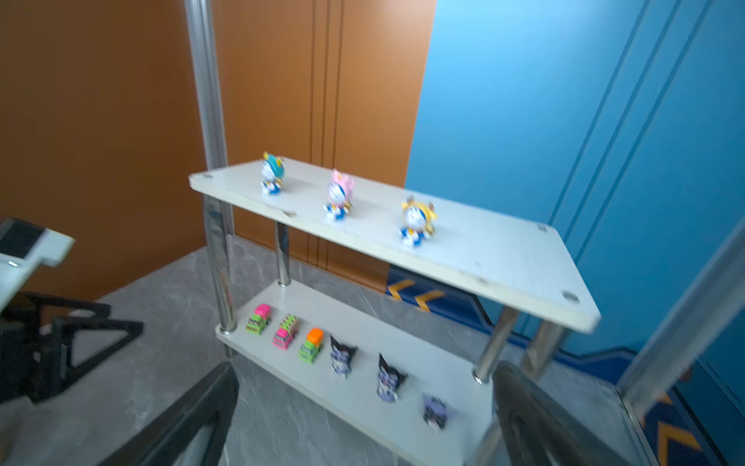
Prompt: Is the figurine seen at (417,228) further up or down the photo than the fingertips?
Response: up

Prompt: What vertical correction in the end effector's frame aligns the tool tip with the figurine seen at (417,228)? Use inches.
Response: 1.3 in down

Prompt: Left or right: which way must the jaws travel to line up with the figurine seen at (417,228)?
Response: right

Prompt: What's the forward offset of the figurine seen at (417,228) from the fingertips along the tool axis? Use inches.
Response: 6.9 in

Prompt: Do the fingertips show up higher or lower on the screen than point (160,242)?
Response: lower

